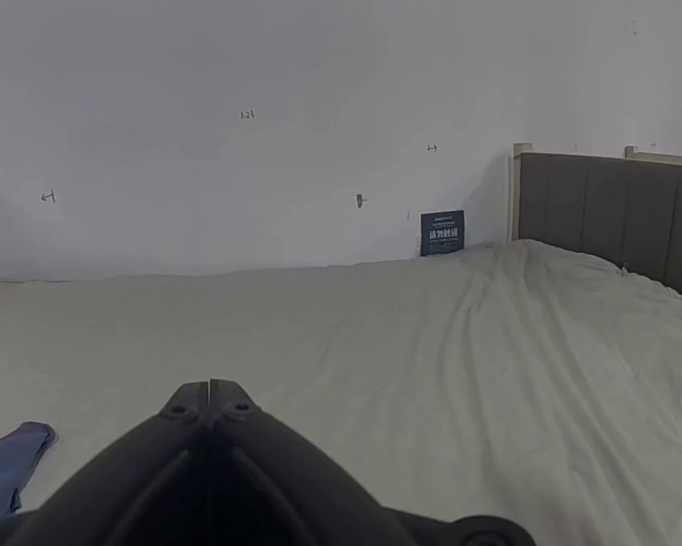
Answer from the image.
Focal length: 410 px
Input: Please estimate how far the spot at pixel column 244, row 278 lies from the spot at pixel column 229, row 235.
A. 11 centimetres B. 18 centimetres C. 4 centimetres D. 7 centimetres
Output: B.
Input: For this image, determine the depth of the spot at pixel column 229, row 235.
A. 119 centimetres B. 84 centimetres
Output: A.
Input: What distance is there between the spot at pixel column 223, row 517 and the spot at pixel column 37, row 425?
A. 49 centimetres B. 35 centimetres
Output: A.
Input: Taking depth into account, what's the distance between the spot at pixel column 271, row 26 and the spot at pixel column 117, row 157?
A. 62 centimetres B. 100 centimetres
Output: A.
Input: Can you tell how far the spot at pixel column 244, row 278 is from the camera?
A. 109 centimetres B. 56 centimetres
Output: A.
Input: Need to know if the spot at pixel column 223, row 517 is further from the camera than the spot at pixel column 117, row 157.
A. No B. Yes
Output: A.
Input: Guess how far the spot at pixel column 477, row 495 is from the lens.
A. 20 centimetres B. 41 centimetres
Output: B.
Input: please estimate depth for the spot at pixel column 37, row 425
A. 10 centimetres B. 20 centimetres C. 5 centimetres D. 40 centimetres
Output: D.
